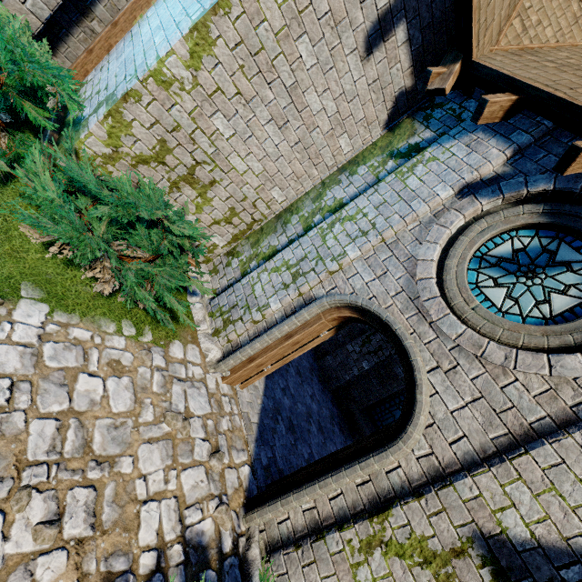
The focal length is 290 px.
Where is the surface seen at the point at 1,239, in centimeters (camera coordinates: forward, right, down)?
(340, -338, -60)

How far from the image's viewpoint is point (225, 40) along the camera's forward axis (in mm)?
3625

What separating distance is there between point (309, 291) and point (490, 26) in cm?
494

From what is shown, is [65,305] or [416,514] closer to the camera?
[416,514]

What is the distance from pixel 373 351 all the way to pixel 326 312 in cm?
532

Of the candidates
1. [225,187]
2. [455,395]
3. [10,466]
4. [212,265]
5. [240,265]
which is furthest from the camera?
[212,265]

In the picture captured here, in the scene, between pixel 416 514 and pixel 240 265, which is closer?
pixel 416 514

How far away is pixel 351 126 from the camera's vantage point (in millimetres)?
5070

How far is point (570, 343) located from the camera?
296 cm

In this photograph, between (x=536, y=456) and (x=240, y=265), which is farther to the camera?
(x=240, y=265)

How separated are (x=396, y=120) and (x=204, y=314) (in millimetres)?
4985

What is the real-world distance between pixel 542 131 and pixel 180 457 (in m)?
6.12

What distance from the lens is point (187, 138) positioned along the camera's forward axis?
4320 millimetres

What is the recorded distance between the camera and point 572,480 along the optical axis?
247cm

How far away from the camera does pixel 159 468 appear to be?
3.24 meters

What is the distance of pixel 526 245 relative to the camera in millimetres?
3648

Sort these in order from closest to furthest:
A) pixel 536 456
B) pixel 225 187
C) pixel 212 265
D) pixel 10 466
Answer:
pixel 10 466
pixel 536 456
pixel 225 187
pixel 212 265

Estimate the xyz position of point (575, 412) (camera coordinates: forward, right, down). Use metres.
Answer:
(2.69, 2.63, 1.12)

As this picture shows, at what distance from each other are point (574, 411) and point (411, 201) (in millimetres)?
3022

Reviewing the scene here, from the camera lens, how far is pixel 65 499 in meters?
2.52

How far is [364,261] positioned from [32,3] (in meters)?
6.49

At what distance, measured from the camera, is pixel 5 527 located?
84.9 inches

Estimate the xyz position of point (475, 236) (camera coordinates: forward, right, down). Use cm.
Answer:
(388, 245, -72)
